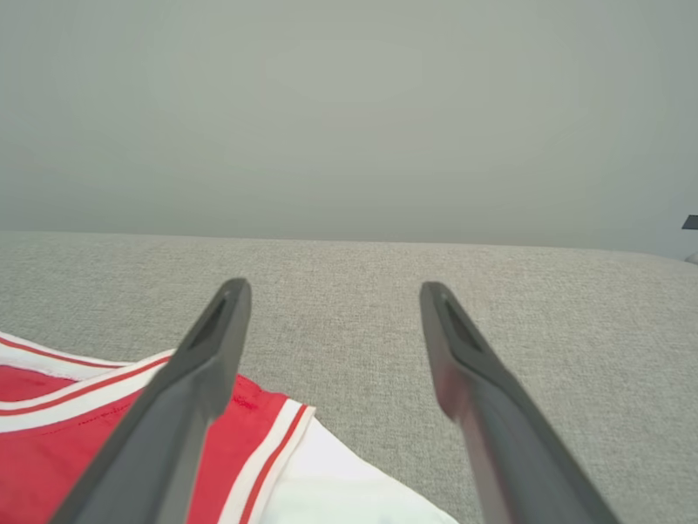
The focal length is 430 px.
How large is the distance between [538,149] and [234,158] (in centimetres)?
34.7

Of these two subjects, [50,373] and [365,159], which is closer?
[50,373]

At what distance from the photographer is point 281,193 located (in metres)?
0.55

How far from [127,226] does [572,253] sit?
1.896 ft

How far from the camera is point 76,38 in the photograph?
447mm

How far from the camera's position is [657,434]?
8.89 inches

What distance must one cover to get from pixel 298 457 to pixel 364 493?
0.04 metres

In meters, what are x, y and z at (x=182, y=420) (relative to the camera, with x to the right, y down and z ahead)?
(-0.027, 0.026, 0.069)

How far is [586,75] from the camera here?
1.360ft

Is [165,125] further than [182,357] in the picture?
Yes

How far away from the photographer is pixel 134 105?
0.49m

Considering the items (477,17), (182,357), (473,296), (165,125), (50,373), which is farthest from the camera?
(165,125)

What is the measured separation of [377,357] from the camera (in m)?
0.26

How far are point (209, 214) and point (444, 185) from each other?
1.031 ft

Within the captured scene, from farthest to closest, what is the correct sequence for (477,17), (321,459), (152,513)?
(477,17)
(321,459)
(152,513)

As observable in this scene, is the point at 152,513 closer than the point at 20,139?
Yes

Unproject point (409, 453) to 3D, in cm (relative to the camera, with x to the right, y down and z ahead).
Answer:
(2.9, 9.3, 21.3)

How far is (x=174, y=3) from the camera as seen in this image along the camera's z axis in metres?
0.41

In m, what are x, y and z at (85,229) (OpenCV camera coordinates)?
(-0.412, -0.050, 0.641)

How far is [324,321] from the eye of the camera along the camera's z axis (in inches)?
11.14

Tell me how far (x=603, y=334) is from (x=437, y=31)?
0.987 feet

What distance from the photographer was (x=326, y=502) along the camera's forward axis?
194 millimetres

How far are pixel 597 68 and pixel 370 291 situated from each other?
0.31 meters
